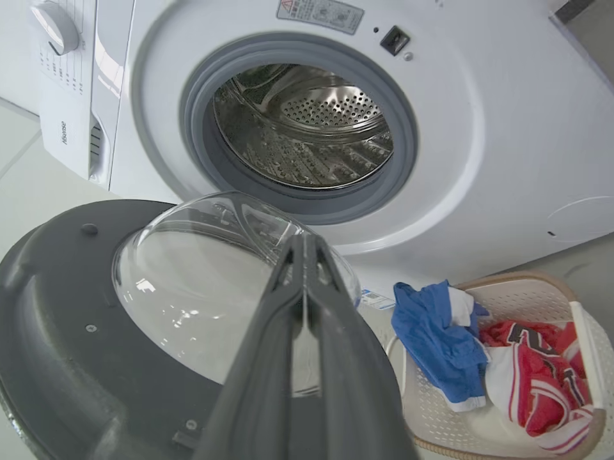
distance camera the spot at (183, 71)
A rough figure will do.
Its depth is about 15 inches.
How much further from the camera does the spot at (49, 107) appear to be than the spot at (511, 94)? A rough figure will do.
The spot at (49, 107) sits 6 inches further back.
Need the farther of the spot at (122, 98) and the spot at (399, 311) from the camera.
Farther: the spot at (399, 311)
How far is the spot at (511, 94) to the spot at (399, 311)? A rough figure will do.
Best guess: 16 inches.
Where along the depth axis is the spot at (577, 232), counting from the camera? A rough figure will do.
The depth is 19 inches.
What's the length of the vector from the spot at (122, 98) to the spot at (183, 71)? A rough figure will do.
Straight line: 4 inches.
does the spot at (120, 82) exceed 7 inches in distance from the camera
Yes
